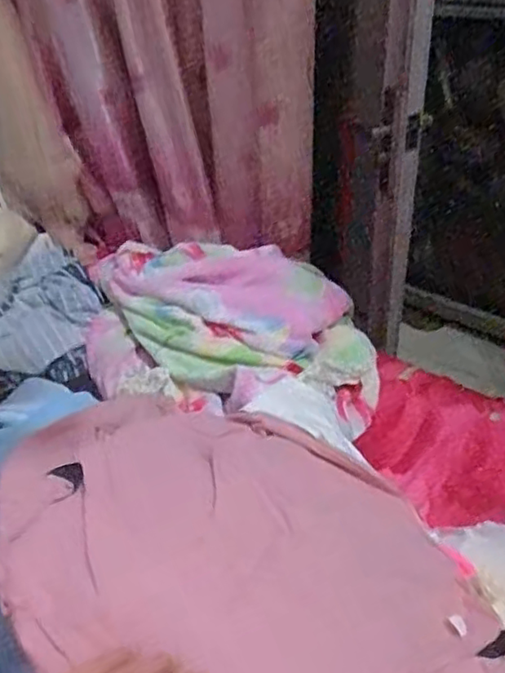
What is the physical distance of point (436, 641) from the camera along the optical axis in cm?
54.3

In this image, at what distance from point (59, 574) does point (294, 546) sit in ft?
0.650

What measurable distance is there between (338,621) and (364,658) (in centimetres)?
3.4

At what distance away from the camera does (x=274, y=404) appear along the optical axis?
76.0 cm

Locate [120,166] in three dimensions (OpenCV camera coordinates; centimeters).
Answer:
(-25.3, -32.0, 124.3)

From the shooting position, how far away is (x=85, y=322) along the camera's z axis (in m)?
0.989

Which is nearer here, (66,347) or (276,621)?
(276,621)

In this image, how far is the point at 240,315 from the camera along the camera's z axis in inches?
35.95

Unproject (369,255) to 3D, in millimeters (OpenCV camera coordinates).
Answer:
(228, -155, 1279)

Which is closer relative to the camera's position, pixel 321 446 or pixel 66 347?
pixel 321 446

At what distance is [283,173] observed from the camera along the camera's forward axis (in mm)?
1089

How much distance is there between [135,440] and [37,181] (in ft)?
2.709

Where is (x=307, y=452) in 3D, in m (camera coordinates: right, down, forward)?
(0.058, 0.124, 0.676)

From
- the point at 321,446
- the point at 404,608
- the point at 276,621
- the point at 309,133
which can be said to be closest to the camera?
the point at 276,621

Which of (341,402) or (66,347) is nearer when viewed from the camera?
(341,402)

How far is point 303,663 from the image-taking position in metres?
0.470

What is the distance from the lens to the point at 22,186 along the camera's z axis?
1.252m

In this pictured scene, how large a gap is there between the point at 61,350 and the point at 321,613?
61.2cm

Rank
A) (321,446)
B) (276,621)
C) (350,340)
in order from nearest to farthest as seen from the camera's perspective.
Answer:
(276,621)
(321,446)
(350,340)

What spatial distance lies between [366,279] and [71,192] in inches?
24.01

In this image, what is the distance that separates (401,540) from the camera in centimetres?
64.2

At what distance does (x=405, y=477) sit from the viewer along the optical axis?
0.805m

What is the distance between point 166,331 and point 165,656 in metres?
0.530
